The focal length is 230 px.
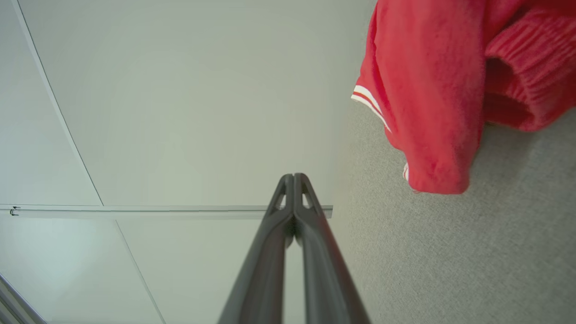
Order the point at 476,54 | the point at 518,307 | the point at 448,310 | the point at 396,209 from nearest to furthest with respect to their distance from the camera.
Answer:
the point at 476,54, the point at 518,307, the point at 448,310, the point at 396,209

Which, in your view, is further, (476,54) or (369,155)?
(369,155)

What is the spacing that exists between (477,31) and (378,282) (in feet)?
0.84

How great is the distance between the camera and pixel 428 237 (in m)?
0.18

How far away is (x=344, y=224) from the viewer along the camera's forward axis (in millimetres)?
351

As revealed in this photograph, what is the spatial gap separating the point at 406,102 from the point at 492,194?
7.8cm

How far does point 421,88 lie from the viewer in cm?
10.6

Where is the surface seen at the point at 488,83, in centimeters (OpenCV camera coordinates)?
(9.1, -3.5, 9.9)

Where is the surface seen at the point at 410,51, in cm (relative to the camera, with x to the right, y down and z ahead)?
(5.7, -5.1, 10.4)

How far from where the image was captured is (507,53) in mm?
77

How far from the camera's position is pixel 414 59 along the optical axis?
0.10 m

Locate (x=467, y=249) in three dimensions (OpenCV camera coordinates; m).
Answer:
(0.121, 0.059, 0.149)

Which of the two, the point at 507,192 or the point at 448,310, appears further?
the point at 448,310

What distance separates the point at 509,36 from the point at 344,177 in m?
0.28

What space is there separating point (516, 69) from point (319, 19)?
63.4 cm

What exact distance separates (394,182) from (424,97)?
12.7cm

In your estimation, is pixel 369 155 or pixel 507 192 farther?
pixel 369 155

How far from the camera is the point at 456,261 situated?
0.16 m

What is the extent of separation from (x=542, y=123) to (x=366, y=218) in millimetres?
204

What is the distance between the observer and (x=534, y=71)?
7.4 centimetres

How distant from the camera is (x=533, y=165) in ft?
0.36

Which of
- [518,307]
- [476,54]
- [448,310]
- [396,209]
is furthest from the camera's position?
[396,209]

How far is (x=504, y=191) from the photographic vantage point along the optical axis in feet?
0.41
